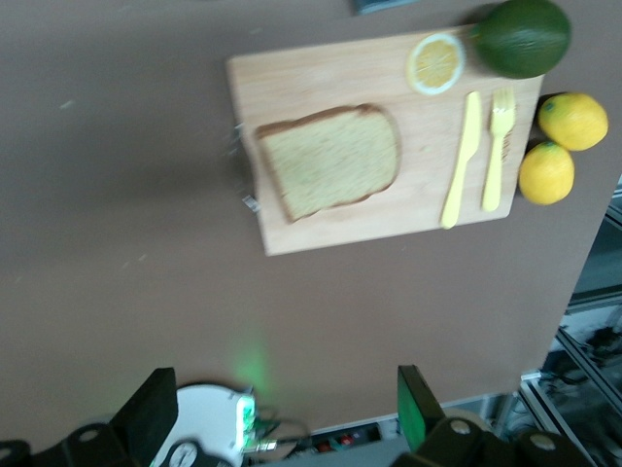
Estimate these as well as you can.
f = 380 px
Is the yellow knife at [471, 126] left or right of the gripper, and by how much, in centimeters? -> Should be 19.4 cm to the right.
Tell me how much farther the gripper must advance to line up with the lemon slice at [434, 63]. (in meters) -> Roughly 0.239 m.
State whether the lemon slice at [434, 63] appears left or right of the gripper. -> That's right.
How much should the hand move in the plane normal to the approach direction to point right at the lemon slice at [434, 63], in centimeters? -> You'd move 13.7 cm to the right and 20.7 cm up.
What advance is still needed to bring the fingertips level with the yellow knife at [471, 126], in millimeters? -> About 279 mm along the axis.
